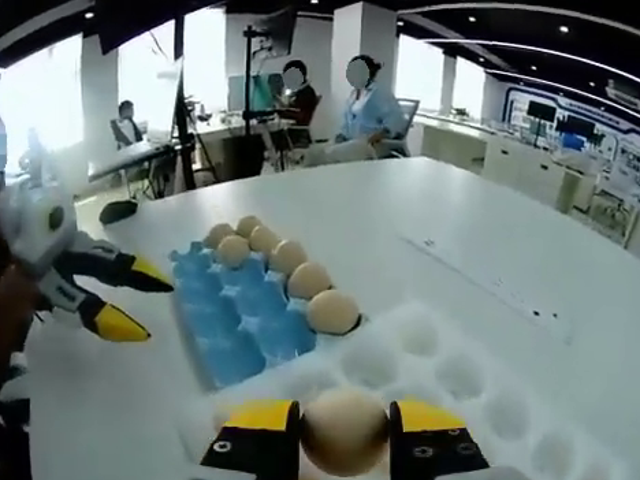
<question>Any idea how far the blue egg tray at (237, 319) is from the tan egg at (343, 430)? I need it in inches. No need to be exact.</question>
<answer>7 in.</answer>
<question>Judging from the image, how far is the spot at (442, 447) from the white tray at (491, 408)? I need it in inches. No need to be exact.</question>
<answer>6 in.</answer>
<question>Camera distance of the blue egg tray at (237, 319)? I need it in inches. No need to be exact.</question>
<answer>10 in.</answer>
<question>What distance separates the spot at (588, 244) from the spot at (416, 123)? I need it in inches. No need to be exact.</question>
<answer>110 in.</answer>
